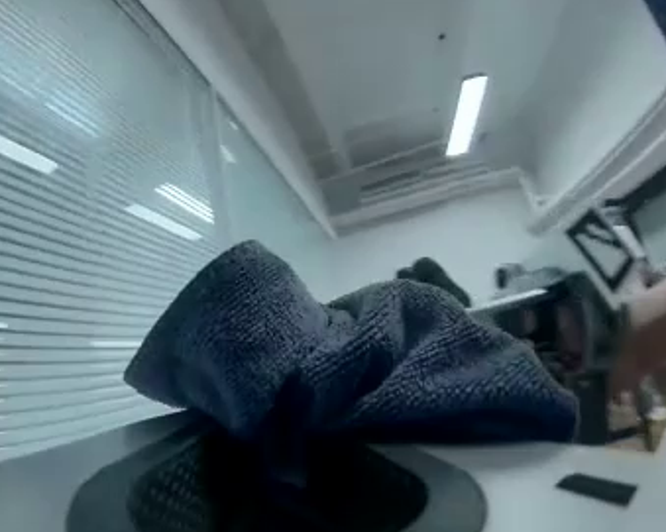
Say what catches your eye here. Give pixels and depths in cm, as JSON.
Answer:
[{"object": "cloth", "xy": [356, 354], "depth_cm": 8.2}]

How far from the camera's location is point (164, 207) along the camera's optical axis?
2.304 ft

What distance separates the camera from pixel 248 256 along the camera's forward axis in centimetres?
8.9

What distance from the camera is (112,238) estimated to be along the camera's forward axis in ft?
1.651

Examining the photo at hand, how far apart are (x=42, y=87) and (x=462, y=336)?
76.3cm

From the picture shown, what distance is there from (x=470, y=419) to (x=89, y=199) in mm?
670

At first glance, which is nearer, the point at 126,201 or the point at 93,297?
the point at 93,297

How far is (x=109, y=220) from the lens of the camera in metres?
0.501

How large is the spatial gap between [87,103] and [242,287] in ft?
2.493

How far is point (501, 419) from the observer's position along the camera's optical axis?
7.6 cm

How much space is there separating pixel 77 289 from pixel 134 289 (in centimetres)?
14.4

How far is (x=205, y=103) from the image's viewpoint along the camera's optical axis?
3.651 ft

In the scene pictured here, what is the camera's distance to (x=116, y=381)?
16.87 inches

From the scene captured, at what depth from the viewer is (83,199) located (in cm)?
44.2

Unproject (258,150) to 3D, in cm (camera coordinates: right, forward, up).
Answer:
(-43.9, 168.9, 71.7)

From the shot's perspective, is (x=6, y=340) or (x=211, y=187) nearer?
(x=6, y=340)

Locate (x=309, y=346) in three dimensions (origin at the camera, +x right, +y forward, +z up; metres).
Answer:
(-0.006, 0.085, -0.024)

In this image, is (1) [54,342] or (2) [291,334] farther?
(1) [54,342]
